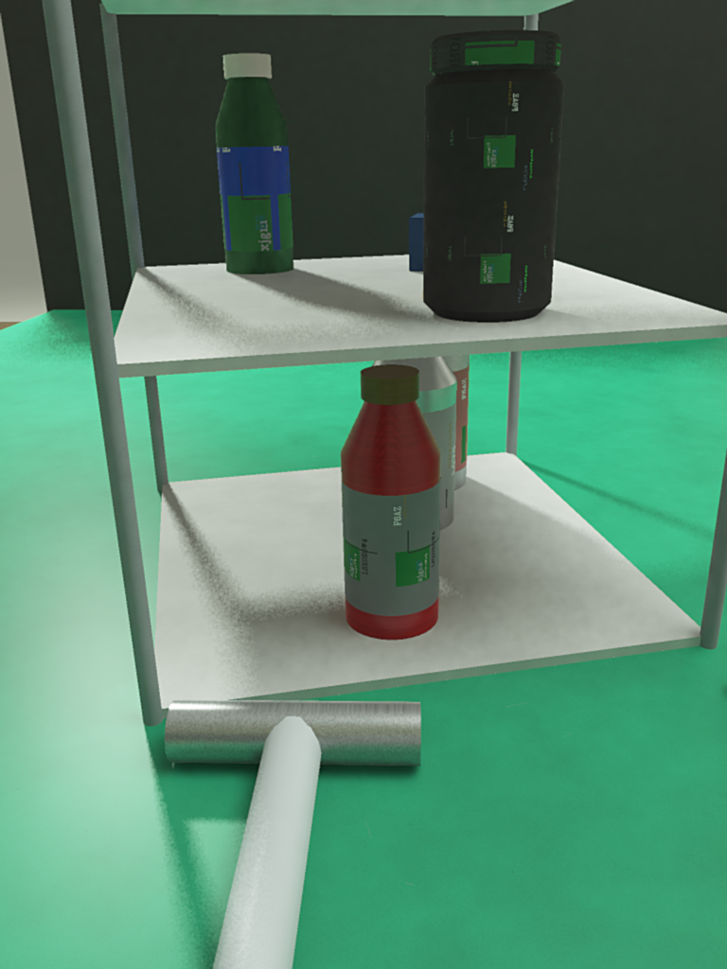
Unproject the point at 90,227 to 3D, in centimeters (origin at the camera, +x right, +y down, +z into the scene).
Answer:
(-10.3, -9.7, 32.4)

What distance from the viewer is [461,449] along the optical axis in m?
0.650

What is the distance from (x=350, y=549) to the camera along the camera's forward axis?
455mm

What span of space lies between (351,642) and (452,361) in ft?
0.797

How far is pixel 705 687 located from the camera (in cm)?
42.7

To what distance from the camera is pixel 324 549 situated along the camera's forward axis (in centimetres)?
56.7

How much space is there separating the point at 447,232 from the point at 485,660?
214 millimetres

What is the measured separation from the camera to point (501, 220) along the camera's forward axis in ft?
1.271

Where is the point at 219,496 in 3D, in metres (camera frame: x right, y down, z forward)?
(-0.110, 0.009, 0.656)

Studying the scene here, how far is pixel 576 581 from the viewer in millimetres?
519

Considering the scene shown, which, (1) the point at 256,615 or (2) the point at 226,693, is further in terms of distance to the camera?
(1) the point at 256,615

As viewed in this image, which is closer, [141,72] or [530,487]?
[530,487]

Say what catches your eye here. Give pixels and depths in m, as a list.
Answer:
- bottle (391, 509): 0.434 m

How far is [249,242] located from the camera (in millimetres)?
568

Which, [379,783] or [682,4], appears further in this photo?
[682,4]

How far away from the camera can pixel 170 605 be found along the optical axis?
0.503 metres

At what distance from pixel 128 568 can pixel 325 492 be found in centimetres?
29.3

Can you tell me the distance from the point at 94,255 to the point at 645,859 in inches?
12.25
